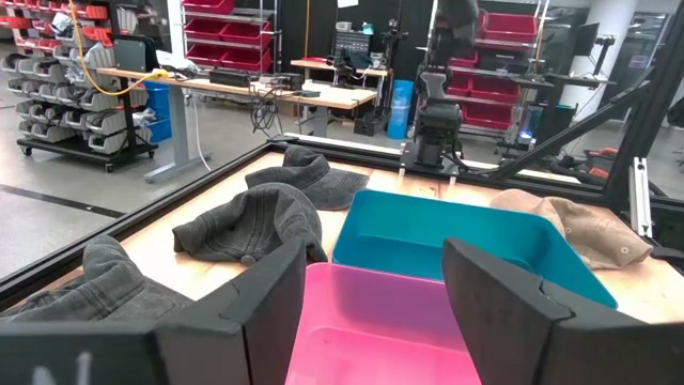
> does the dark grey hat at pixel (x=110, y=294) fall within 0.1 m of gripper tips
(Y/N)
N
